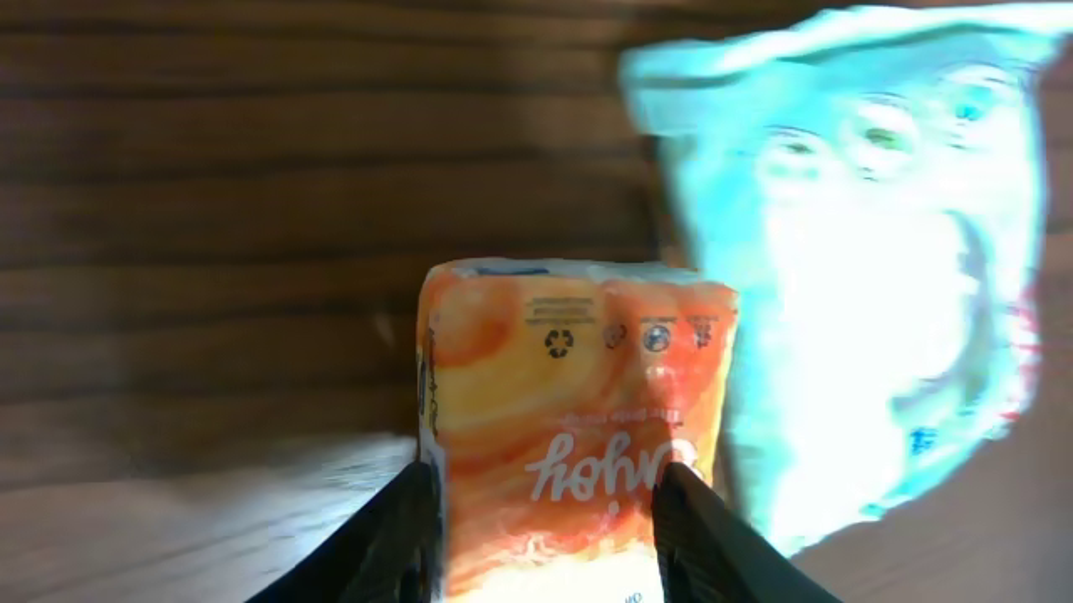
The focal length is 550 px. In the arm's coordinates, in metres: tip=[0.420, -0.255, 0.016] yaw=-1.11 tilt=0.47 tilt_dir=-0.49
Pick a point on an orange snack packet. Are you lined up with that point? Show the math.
Orange snack packet: at (577, 417)
Spot straight below the gripper: (535, 494)
Offset right in the picture ≈ 0.003 m
Offset up in the picture ≈ 0.017 m
Picture right, in the arm's axes = (cos(yaw), sin(yaw)) = (cos(-1.11), sin(-1.11)) = (0.445, -0.896)
Picture up, in the arm's axes = (-sin(yaw), cos(yaw)) = (0.896, 0.445)
Move = offset right × picture right + offset up × picture up = 0.003 × (0.445, -0.896) + 0.017 × (0.896, 0.445) = (0.017, 0.005) m
Target = tip + move = (0.420, -0.255) + (0.017, 0.005) = (0.437, -0.250) m
Length of the move = √(0.017² + 0.005²) = 0.018 m
Lined up (within 0.02 m)? 0.018 < 0.02, so yes
